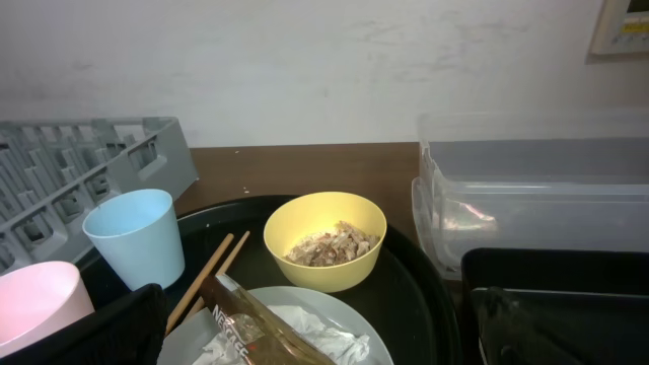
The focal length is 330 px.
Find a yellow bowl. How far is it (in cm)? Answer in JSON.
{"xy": [311, 213], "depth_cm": 37.8}
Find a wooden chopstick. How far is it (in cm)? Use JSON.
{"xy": [190, 293], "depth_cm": 31.9}
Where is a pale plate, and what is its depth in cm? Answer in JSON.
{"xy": [337, 314], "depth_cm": 27.0}
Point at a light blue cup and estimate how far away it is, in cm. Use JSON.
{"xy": [134, 243], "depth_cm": 28.3}
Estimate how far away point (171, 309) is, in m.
0.309
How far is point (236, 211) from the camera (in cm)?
42.9
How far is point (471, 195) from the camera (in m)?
0.267
